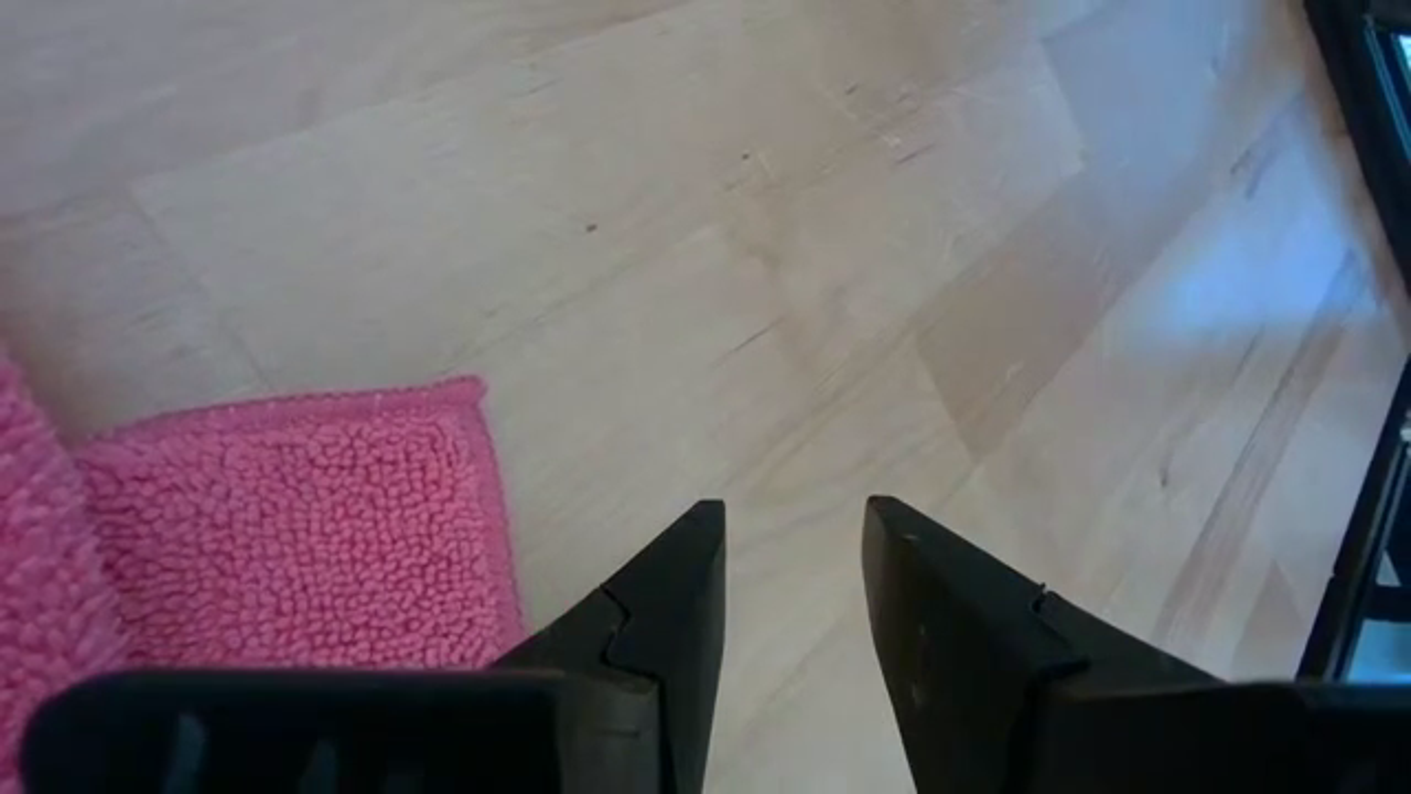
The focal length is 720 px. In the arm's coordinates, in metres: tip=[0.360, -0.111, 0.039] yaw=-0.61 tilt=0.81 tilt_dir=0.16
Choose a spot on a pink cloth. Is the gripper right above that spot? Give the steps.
Pink cloth: at (300, 528)
Going straight down, the gripper lands at: (661, 531)
Offset right in the image ≈ -0.060 m
Offset up in the image ≈ 0.001 m
Image right, in the arm's axes = (cos(yaw), sin(yaw)) = (cos(-0.61), sin(-0.61)) = (0.820, -0.573)
Image up, in the arm's axes = (-sin(yaw), cos(yaw)) = (0.573, 0.820)
Move = offset right · image right + offset up · image up = -0.060 · (0.820, -0.573) + 0.001 · (0.573, 0.820) = (-0.049, 0.035) m
Goal = tip + move = (0.360, -0.111) + (-0.049, 0.035) = (0.311, -0.076) m
Length of the move = √((-0.049)² + 0.035²) = 0.060 m
Lined up (within 0.02 m)? 0.060 ≥ 0.02, so no
